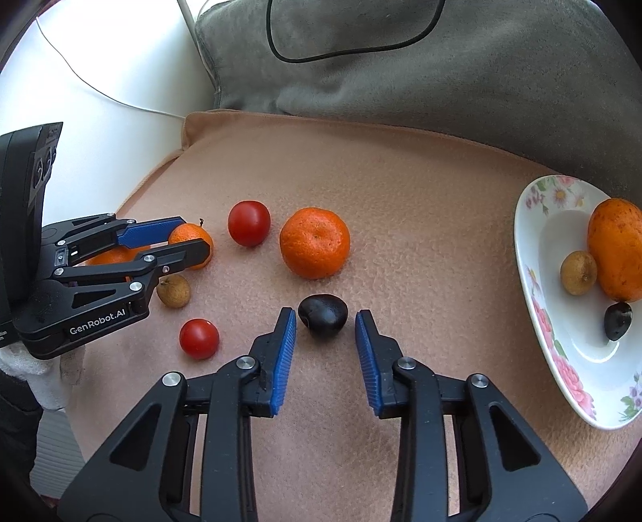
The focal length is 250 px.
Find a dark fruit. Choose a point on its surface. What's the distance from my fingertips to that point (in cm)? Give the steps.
Where the fingertips would meet: pixel (324, 321), depth: about 12.9 cm
Dark fruit: pixel (322, 312), depth: about 11.5 cm
Forward = object depth - fingertip depth = 11.5 - 12.9 = -1.4 cm
Right of the fingertips: about -0.1 cm
Down from the fingertips: about -0.9 cm
Distance = sqrt(forward^2 + right^2 + down^2) = sqrt((-1.4)^2 + (-0.1)^2 + (-0.9)^2) = 1.7 cm
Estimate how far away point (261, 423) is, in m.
0.10
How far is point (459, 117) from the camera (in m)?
0.15
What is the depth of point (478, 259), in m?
0.13
